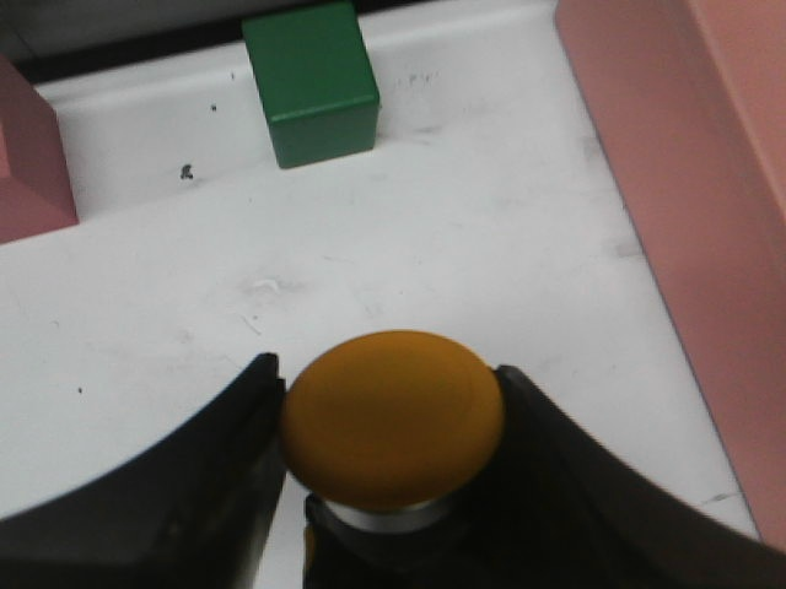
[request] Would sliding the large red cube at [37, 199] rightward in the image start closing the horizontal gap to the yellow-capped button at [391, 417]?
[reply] Yes.
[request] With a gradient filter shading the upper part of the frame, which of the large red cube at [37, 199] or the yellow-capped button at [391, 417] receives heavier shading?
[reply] The large red cube.
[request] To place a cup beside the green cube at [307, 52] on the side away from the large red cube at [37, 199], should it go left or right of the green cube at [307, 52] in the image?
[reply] Right.
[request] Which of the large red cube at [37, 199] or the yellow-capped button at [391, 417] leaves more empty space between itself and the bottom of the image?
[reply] The large red cube.
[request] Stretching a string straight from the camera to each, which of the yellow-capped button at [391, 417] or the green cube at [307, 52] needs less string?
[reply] The yellow-capped button.
